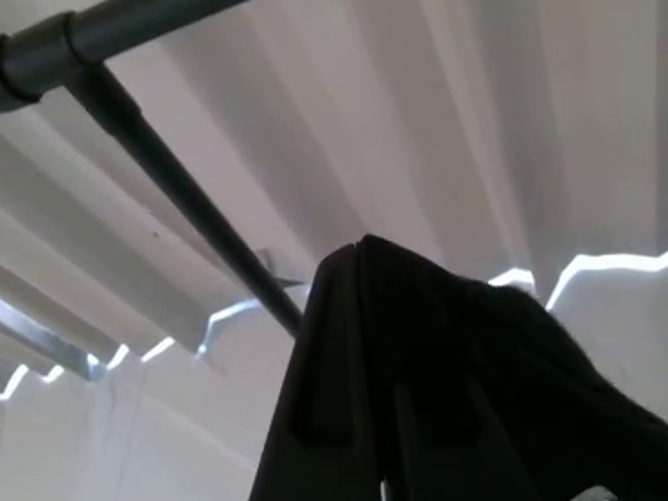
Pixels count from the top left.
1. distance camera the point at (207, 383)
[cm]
approximately 147.1 centimetres
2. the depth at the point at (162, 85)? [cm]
approximately 97.0 centimetres
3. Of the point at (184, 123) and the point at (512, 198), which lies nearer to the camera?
the point at (184, 123)
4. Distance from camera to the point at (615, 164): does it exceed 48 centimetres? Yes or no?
yes
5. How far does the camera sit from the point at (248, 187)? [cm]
approximately 118.3 centimetres
